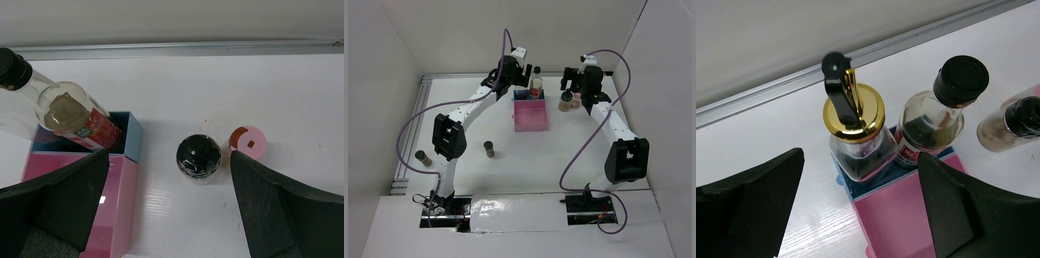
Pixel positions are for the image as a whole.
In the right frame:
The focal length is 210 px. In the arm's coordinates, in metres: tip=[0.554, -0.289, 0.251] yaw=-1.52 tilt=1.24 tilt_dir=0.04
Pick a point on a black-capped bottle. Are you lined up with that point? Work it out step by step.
Black-capped bottle: pixel (933, 124)
Spot straight below the gripper: (863, 183)
Offset right in the image ≈ 0.064 m
Offset up in the image ≈ 0.036 m
Image right, in the arm's axes = (cos(yaw), sin(yaw)) = (cos(-1.52), sin(-1.52)) = (0.051, -0.999)
Image up, in the arm's axes = (-sin(yaw), cos(yaw)) = (0.999, 0.051)
Move = offset right × image right + offset up × image up = 0.064 × (0.051, -0.999) + 0.036 × (0.999, 0.051) = (0.039, -0.062) m
Goal = tip + move = (0.554, -0.289) + (0.039, -0.062) = (0.593, -0.351) m
Length of the move = √(0.039² + (-0.062)²) = 0.073 m
Lined up (within 0.02 m)? 0.073 ≥ 0.02, so no
